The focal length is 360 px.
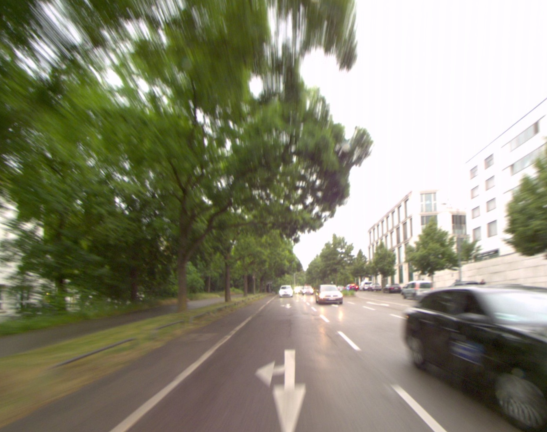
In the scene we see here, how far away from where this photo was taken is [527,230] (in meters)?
19.3

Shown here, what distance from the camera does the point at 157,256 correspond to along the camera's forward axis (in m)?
26.7

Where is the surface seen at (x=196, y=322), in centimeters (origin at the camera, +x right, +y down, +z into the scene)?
(-295, 412, 1355)

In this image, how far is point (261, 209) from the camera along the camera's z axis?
1957cm

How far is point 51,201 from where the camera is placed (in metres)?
16.3

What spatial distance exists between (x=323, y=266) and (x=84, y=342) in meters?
39.6

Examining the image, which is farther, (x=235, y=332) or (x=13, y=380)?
(x=235, y=332)

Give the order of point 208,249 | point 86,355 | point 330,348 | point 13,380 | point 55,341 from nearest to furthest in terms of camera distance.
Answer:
1. point 13,380
2. point 86,355
3. point 330,348
4. point 55,341
5. point 208,249

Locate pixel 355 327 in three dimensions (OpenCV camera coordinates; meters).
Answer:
(2.92, 3.94, 12.04)

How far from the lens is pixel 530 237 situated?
65.6ft

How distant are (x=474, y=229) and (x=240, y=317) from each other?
4515 centimetres

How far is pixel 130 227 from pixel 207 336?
1137 centimetres

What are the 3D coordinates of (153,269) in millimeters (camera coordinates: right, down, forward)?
(-8738, 4027, 26766)

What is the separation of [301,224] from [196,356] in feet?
43.6

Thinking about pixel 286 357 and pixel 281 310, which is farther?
pixel 281 310

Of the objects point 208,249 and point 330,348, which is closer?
point 330,348

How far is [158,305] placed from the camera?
79.6 feet

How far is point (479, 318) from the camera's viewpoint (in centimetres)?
616

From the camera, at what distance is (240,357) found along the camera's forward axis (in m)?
7.94

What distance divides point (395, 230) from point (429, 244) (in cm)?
3638

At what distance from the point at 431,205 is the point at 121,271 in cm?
6230

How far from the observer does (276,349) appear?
28.5ft

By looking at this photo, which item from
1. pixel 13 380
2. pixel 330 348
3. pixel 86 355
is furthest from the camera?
pixel 330 348
